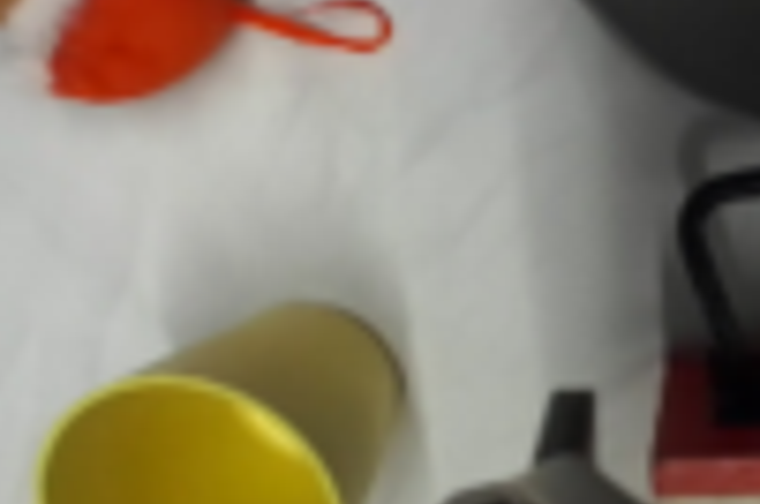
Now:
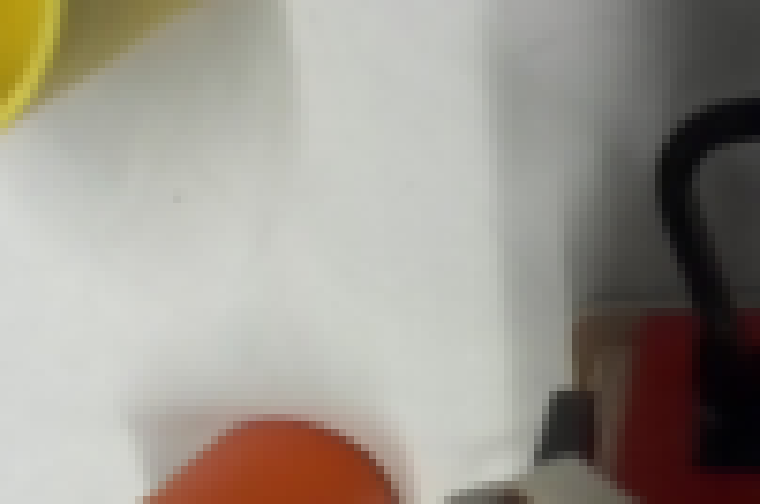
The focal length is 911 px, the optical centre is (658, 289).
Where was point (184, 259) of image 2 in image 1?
out of view
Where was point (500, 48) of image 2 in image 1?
hidden
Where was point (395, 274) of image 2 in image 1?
out of view
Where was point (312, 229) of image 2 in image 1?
out of view
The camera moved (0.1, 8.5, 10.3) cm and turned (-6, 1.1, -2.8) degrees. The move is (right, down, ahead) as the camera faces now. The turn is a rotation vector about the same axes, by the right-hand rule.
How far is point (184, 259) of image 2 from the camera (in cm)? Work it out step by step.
Same point in image 1: out of view, so can't triangulate
Estimated depth ≈ 24.2 cm
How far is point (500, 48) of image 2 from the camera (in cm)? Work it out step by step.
Same point in image 1: hidden, so can't triangulate
Estimated depth ≈ 21.7 cm
